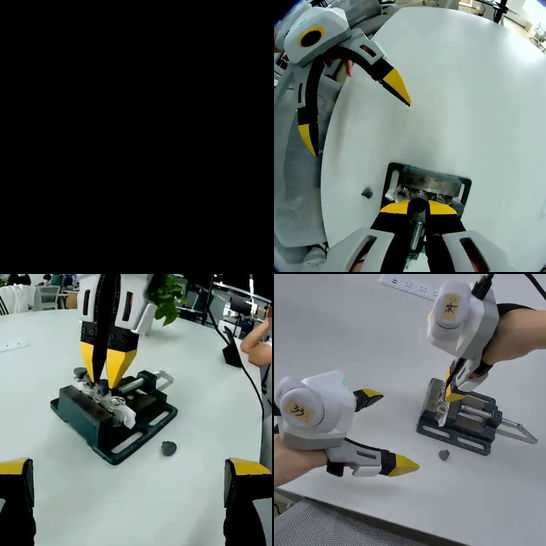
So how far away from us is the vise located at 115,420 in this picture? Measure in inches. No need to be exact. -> 8
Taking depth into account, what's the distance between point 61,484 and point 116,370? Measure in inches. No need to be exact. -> 5
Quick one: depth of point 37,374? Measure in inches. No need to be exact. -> 12
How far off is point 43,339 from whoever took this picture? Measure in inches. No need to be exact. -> 19
